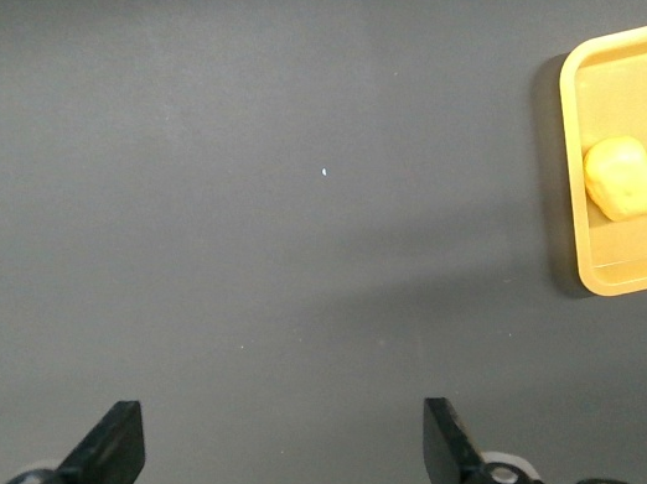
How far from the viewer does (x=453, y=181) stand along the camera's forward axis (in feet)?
1.689

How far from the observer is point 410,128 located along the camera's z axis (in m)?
0.503

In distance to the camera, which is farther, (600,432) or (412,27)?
(600,432)

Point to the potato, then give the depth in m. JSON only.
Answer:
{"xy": [625, 180], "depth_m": 0.467}

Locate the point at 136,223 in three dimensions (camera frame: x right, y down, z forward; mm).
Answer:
(-202, -20, 517)

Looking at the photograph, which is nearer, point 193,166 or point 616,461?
point 193,166

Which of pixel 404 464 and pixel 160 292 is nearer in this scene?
pixel 160 292

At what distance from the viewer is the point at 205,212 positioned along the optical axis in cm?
51.6

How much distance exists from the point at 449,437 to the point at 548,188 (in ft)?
1.507

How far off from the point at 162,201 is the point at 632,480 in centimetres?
65.7

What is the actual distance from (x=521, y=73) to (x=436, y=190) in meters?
0.144

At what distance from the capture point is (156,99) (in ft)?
1.613

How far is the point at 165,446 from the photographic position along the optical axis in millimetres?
571

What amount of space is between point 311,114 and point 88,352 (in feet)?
1.211

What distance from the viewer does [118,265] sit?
1.724 ft

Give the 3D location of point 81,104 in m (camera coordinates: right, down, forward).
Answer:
(-0.250, -0.142, 0.491)

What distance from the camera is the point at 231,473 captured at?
22.83 inches

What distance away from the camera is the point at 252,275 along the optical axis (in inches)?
20.91
